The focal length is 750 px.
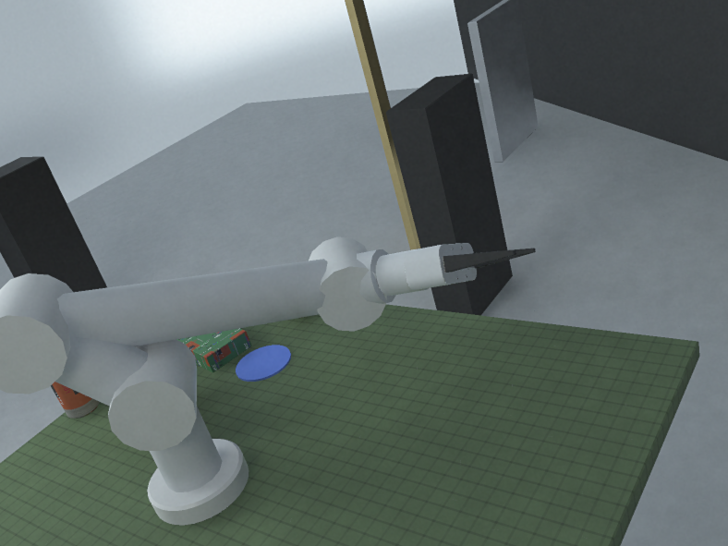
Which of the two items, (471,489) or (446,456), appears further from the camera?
(446,456)

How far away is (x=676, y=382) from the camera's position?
3.352ft

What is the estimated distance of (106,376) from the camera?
3.091ft

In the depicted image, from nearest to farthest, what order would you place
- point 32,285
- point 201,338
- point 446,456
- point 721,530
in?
point 32,285 → point 446,456 → point 201,338 → point 721,530

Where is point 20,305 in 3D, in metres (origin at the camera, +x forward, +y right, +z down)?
(0.891, -0.408, 0.038)

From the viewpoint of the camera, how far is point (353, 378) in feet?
4.041

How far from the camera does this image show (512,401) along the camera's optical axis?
1078mm

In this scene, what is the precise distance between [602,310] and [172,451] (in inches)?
83.08

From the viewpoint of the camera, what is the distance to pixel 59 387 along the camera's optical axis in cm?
130.9

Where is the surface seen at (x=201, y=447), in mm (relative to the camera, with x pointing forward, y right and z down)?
(1027, -222, 239)

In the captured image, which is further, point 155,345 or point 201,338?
point 201,338

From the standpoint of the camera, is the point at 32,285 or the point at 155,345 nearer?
the point at 32,285

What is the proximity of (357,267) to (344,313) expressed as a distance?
0.253 feet

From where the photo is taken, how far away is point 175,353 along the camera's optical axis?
3.322ft

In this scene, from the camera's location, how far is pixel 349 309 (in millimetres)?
1123

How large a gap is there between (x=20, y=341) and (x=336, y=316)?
43.7 cm

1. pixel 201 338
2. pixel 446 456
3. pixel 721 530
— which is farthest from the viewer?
pixel 721 530

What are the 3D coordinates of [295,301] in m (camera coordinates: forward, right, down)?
(1.082, -0.099, 0.041)

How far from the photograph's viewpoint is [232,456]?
107.8 cm

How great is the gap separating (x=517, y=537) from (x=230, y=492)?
39.9cm

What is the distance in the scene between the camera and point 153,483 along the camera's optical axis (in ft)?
3.517

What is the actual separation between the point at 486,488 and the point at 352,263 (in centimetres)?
36.9

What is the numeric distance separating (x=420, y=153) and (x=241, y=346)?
1429mm
